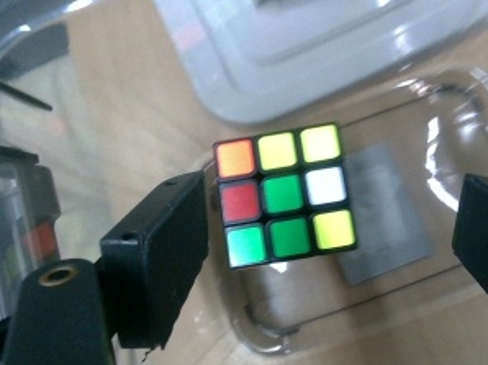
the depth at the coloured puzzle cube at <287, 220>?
Estimated at 155 millimetres.

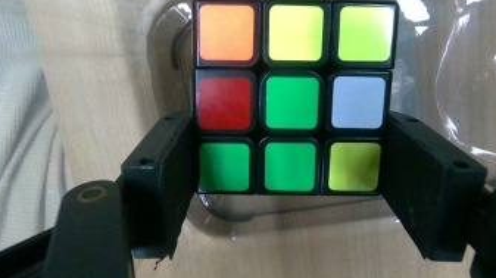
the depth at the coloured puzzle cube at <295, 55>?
Estimated at 88 millimetres.

